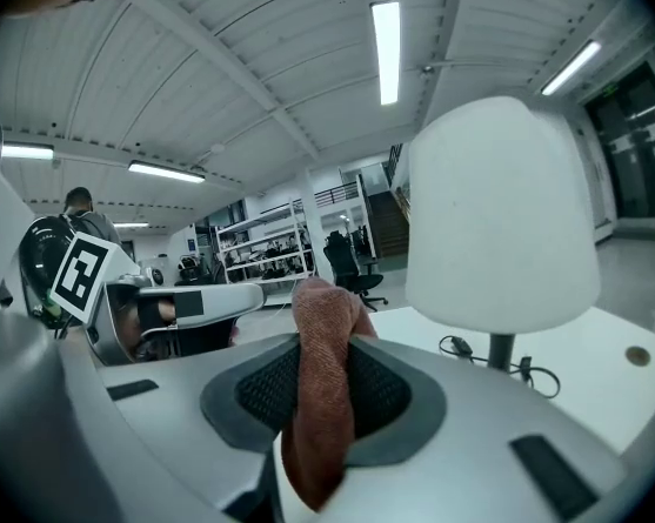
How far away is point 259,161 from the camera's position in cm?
290.7

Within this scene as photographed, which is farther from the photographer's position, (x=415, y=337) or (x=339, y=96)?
(x=339, y=96)

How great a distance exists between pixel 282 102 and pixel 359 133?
1517 millimetres

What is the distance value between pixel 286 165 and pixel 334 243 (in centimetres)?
205.1

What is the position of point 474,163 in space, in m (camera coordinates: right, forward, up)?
(0.107, 0.096, 0.069)

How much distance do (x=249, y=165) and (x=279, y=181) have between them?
69.4 cm

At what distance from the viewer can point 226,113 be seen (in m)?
1.552

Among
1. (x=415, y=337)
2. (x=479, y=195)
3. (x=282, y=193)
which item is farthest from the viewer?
(x=282, y=193)

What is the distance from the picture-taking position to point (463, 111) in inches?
3.66

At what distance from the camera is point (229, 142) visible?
6.954ft

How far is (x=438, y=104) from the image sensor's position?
186.0 centimetres

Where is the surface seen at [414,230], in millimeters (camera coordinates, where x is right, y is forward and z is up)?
(87, 167, 30)

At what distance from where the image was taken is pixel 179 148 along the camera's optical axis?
180.4 cm

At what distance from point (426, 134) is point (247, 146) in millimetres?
3098

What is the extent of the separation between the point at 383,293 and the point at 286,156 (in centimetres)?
301.0

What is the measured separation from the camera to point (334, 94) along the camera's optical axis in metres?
1.671

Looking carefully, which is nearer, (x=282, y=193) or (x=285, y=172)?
(x=285, y=172)

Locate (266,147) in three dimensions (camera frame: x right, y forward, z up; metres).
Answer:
(-1.016, 2.531, 1.882)

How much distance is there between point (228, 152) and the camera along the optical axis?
2.334 metres

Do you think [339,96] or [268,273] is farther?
[268,273]

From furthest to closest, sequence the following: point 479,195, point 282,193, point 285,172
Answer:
point 282,193
point 285,172
point 479,195

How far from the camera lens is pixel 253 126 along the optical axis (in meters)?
1.943

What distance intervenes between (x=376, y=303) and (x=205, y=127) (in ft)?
10.966
